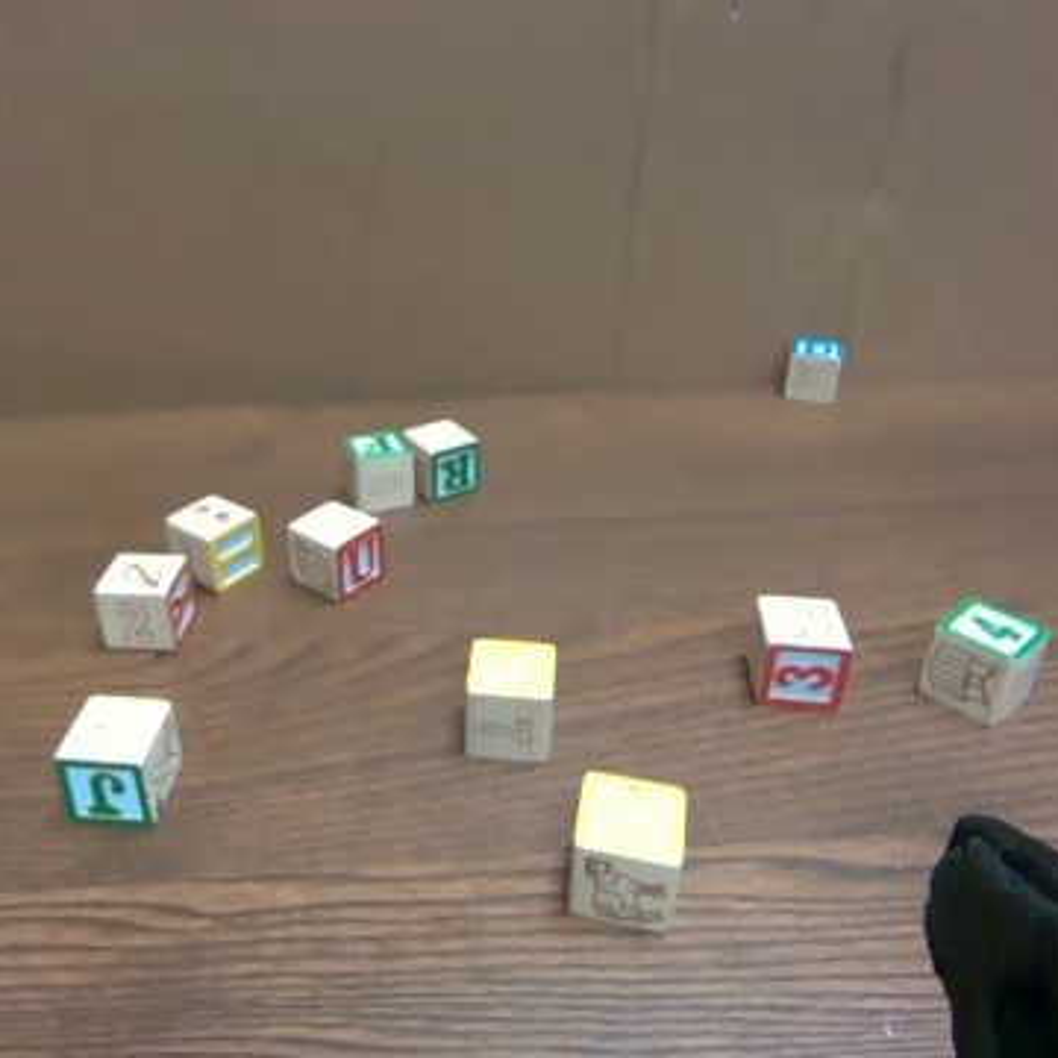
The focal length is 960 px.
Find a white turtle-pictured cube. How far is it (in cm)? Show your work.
Location: (119, 750)
Opposite edges: (119, 697), (119, 824)
Size in pixels = 824 − 697 = 127 px
Actual size ≈ 4.1 cm
Distance from the camera = focal length × actual size ÷ size in pixels = 960 × 4.1 ÷ 127 = 31.0 cm
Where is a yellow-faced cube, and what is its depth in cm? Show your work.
Location: (630, 824)
Opposite edges: (618, 923), (638, 780)
Size in pixels = √((638 − 618)² + (923 − 780)²) = 144 px
Actual size ≈ 4.1 cm
Distance from the camera = focal length × actual size ÷ size in pixels = 960 × 4.1 ÷ 144 = 27.3 cm
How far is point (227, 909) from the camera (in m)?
0.287
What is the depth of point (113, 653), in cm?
39.8
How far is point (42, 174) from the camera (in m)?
0.570
